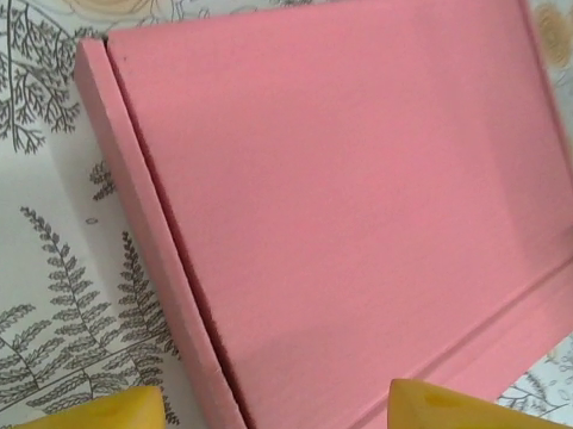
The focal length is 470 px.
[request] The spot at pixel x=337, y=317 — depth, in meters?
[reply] 0.142
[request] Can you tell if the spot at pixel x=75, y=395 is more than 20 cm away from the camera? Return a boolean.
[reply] False
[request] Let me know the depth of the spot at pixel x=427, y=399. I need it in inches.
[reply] 3.2
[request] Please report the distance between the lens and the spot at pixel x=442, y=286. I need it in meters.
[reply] 0.168
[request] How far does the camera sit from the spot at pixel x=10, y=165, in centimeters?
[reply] 12.4
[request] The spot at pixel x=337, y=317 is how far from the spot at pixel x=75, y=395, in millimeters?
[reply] 79
